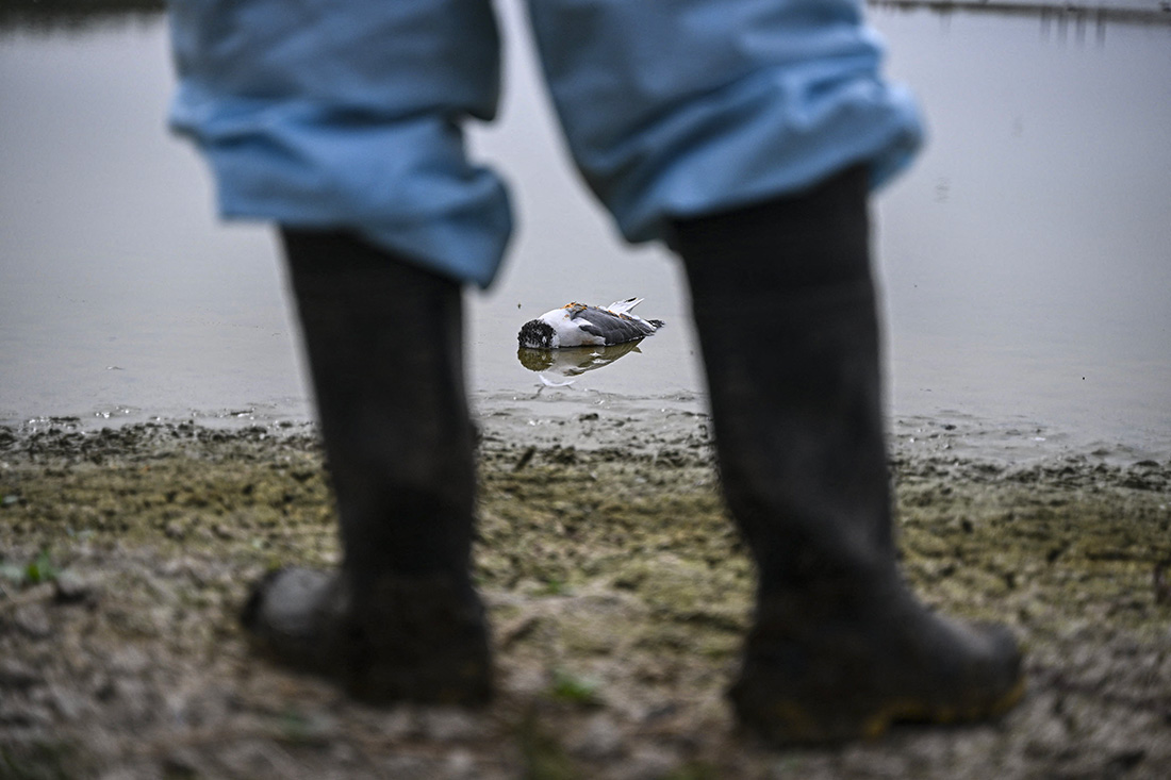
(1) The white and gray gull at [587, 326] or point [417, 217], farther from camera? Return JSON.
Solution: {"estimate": "white and gray gull at [587, 326]"}
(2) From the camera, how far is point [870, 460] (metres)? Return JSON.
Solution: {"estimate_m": 2.19}
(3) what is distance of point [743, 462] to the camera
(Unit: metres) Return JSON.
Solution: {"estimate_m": 2.18}
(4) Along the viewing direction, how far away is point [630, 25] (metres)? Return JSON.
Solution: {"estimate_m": 2.11}
